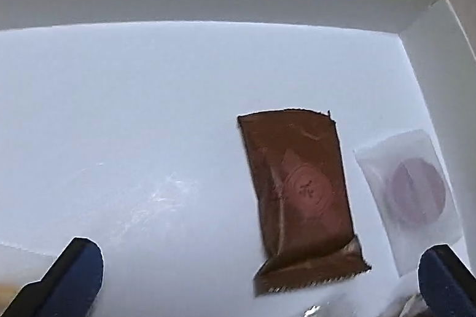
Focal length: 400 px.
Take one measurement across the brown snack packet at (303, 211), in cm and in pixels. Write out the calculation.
True span ≈ 8.2 cm
Endpoints: (288, 109), (314, 285)
Span in the image = sqrt((314 - 288)^2 + (285 - 109)^2) = 178 px
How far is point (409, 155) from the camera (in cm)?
21.4
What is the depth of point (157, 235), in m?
0.155
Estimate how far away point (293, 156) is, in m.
0.180
